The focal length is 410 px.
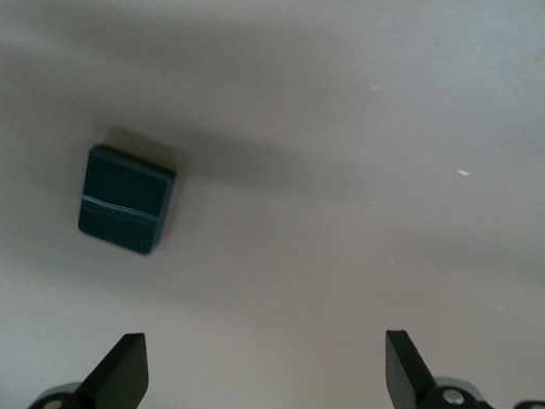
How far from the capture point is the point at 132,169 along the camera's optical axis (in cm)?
34.1

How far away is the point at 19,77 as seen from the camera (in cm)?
34.3

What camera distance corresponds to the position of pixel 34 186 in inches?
15.03

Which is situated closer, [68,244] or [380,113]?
[380,113]

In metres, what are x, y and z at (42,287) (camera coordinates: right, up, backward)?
(-0.234, -0.084, -0.426)

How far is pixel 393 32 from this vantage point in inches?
11.22

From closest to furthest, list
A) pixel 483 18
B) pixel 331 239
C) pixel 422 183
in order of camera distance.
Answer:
pixel 483 18 → pixel 422 183 → pixel 331 239

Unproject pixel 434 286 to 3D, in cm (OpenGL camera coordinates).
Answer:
(14.4, -7.3, -35.7)

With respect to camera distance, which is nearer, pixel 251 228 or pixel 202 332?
pixel 251 228

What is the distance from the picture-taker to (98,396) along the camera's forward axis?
0.118 meters

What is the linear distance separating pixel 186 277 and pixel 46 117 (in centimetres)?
18.6

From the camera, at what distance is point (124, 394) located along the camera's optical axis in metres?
0.134

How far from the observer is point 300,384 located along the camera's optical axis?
0.423 metres

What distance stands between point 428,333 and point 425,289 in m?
0.049

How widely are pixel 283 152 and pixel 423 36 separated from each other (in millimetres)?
137

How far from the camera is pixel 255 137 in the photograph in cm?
33.1

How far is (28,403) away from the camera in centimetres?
49.3

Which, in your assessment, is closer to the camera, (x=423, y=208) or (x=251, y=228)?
(x=423, y=208)

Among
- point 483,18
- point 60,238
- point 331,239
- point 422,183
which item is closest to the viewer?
point 483,18

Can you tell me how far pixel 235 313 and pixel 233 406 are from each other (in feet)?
0.402

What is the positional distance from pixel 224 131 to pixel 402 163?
0.147 meters

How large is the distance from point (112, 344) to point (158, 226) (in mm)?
166

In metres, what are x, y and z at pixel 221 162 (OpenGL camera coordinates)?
(-0.043, 0.035, -0.344)
